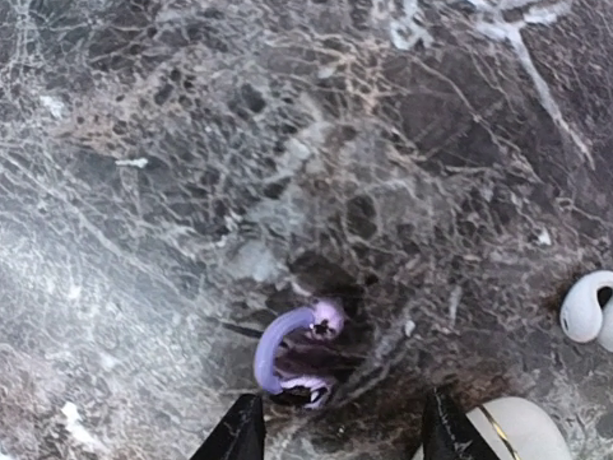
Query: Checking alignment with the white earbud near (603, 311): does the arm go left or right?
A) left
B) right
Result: B) right
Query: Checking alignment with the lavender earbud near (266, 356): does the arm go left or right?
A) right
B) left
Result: B) left
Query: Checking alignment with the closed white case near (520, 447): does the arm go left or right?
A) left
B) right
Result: B) right
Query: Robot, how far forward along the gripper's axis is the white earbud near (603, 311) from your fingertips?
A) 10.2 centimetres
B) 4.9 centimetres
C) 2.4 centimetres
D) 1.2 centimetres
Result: C) 2.4 centimetres
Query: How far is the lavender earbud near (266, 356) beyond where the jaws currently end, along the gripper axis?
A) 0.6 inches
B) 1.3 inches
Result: A) 0.6 inches
